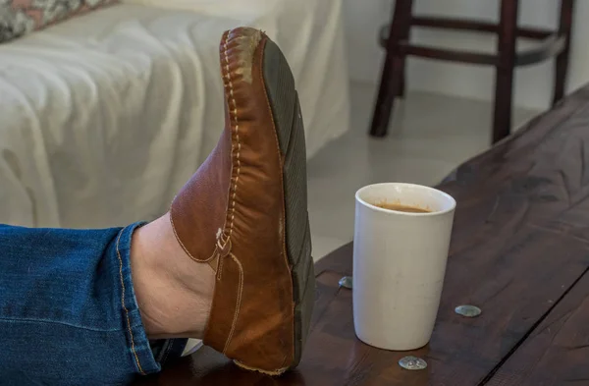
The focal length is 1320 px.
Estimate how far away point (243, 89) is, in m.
1.03
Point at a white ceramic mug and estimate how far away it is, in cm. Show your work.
Position in the image: (400, 263)
Edge pixels: (392, 348), (407, 185)
Apparent size = sqrt((407 - 392)**2 + (348 - 185)**2) = 164 px
True size ~ 14.0 cm
Depth = focal length * true size / apparent size = 1320 * 14.0 / 164 = 112.7 cm
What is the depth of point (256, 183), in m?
1.05
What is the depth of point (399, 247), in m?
1.11
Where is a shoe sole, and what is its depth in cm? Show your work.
Position in the image: (292, 190)
Edge pixels: (268, 39), (297, 363)
Apparent size = sqrt((297 - 268)**2 + (363 - 39)**2) = 325 px
True size ~ 26.3 cm
Depth = focal length * true size / apparent size = 1320 * 26.3 / 325 = 106.8 cm
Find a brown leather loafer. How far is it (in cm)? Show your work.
Position in the image: (252, 210)
Edge pixels: (249, 30), (255, 369)
Apparent size = sqrt((255 - 249)**2 + (369 - 30)**2) = 339 px
True size ~ 27.5 cm
Depth = focal length * true size / apparent size = 1320 * 27.5 / 339 = 107.1 cm
